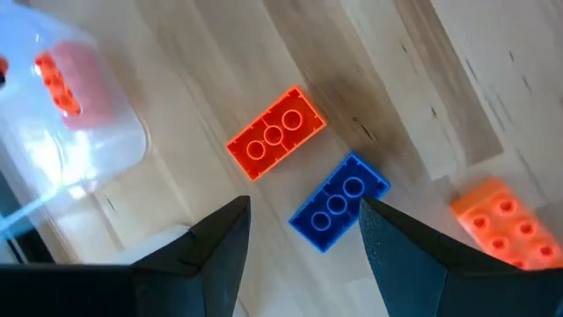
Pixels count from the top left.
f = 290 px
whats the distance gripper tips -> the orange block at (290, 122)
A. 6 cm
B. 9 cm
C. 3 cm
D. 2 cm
B. 9 cm
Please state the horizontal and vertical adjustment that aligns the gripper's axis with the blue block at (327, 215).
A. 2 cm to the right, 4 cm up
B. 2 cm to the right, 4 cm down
B. 2 cm to the right, 4 cm down
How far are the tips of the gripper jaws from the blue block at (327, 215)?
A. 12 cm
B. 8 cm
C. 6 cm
B. 8 cm
